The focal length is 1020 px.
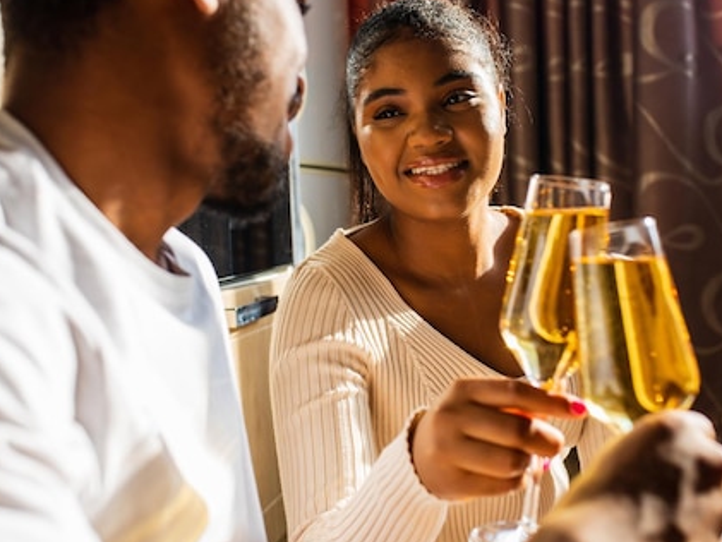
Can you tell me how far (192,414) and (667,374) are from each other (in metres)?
0.30

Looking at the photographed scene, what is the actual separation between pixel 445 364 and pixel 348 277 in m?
0.16

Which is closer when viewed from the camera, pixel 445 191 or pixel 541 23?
pixel 445 191

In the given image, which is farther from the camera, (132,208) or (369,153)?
(369,153)

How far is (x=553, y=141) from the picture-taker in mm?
2721

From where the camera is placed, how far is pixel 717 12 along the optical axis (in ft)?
8.67

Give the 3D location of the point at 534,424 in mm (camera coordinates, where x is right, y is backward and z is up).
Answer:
(116, -681, -103)

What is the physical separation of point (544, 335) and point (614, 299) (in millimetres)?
95

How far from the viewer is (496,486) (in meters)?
0.73

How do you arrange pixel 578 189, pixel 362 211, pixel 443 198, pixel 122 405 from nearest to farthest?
pixel 122 405
pixel 578 189
pixel 443 198
pixel 362 211

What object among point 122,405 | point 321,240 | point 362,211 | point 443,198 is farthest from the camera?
point 321,240

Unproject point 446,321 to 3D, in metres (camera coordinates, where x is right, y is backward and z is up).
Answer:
(0.11, -1.29, -0.06)

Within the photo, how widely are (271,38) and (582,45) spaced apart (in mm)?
2203

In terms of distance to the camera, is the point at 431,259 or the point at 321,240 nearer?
the point at 431,259

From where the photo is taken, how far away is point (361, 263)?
4.20 feet

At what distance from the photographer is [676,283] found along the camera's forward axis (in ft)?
8.85

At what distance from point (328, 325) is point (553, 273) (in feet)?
1.63

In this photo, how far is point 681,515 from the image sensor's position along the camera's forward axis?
51 centimetres

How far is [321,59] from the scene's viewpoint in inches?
97.0

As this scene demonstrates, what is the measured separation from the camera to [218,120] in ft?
2.08

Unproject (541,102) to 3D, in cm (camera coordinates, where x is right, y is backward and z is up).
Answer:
(49, -276, 46)

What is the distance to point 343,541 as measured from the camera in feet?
3.04

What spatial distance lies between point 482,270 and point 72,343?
898mm
